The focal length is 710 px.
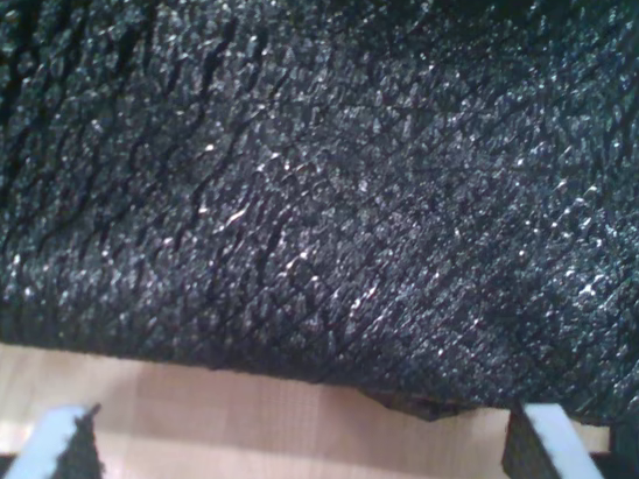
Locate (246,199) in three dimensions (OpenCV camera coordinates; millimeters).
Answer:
(-26, -14, 249)

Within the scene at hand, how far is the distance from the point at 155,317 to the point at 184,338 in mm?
12

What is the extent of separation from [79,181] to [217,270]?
0.055 metres

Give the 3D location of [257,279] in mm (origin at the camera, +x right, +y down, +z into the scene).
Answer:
(-21, 14, 244)

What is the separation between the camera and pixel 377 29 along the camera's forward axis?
28.6cm

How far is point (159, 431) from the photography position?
316mm

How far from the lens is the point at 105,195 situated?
241mm

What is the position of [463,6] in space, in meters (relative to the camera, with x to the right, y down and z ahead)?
(0.061, -0.098, 0.300)

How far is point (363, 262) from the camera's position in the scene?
0.828 feet

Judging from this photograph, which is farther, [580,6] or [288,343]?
[580,6]

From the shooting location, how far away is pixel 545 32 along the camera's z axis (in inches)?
12.03

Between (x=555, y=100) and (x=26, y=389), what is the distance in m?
0.255

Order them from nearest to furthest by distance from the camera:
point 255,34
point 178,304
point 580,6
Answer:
point 178,304 → point 255,34 → point 580,6

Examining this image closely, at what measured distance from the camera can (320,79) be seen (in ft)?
0.893

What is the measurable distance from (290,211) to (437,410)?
11.6 cm

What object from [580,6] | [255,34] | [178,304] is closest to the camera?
[178,304]

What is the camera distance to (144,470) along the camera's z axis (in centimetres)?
31.2

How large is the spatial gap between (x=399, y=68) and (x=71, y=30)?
124 mm

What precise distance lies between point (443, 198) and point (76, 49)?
0.145m

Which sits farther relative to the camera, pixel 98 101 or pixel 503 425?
pixel 503 425

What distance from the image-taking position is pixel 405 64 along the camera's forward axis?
11.16 inches

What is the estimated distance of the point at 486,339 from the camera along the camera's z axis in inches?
10.09

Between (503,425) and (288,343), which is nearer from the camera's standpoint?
(288,343)
